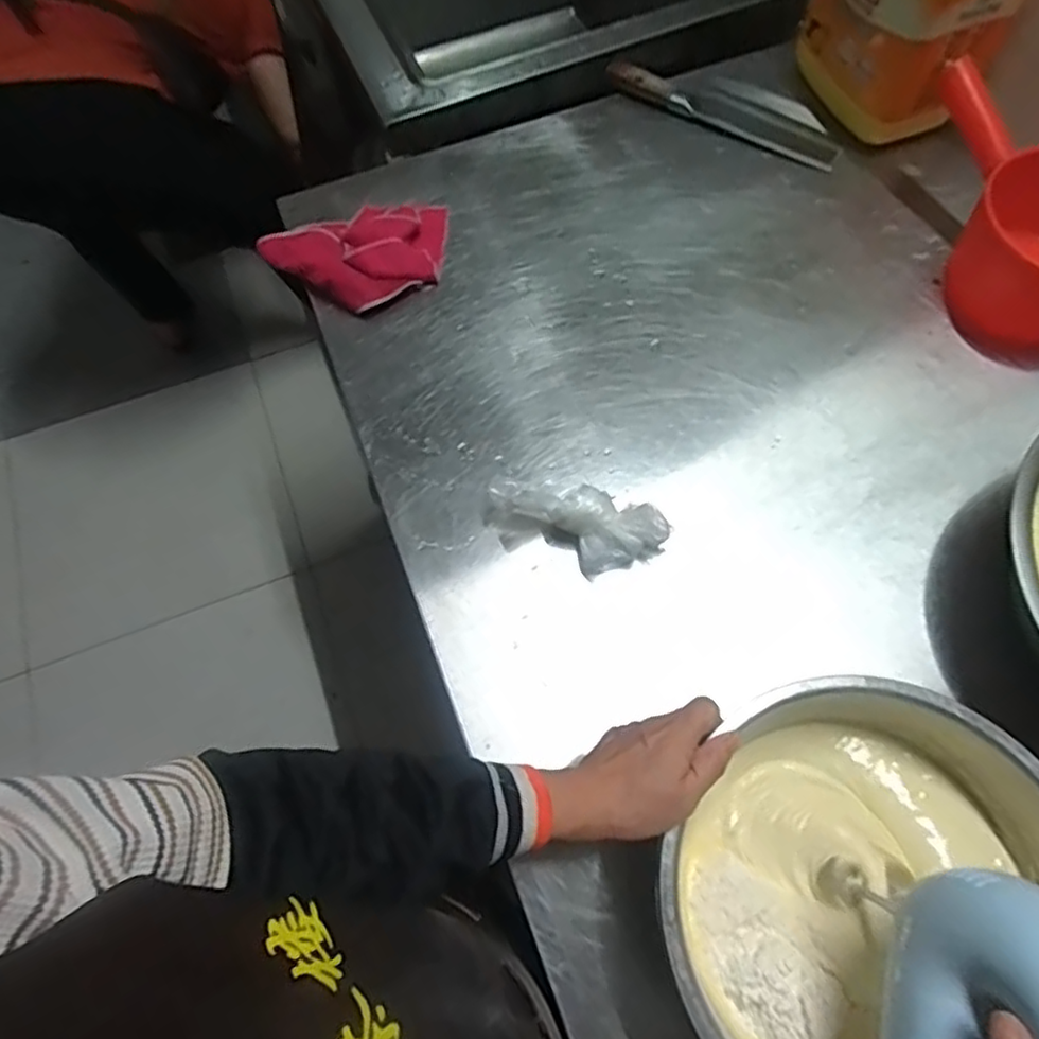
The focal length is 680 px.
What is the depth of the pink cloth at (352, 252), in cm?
76.8
